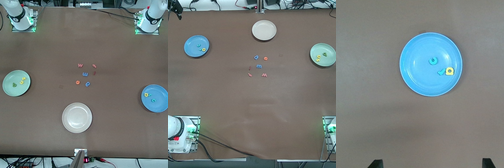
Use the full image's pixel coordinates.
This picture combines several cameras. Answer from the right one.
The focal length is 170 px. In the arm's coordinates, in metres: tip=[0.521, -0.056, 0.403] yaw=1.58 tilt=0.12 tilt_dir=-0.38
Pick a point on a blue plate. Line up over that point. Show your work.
Blue plate: at (417, 76)
Where the gripper would land: (446, 94)
Gap right in the image ≈ -0.096 m
Gap up in the image ≈ 0.062 m
Image right, in the arm's axes = (cos(yaw), sin(yaw)) = (cos(1.58), sin(1.58)) = (-0.009, 1.000)
Image up, in the arm's axes = (-sin(yaw), cos(yaw)) = (-1.000, -0.009)
Move = gap right · image right + gap up · image up = -0.096 · (-0.009, 1.000) + 0.062 · (-1.000, -0.009) = (-0.061, -0.097) m
Goal = tip + move = (0.521, -0.056) + (-0.061, -0.097) = (0.460, -0.153) m
Distance to move = √((-0.061)² + (-0.097)²) = 0.115 m
Already lined up (within 0.02 m)? 0.115 ≥ 0.02, so no
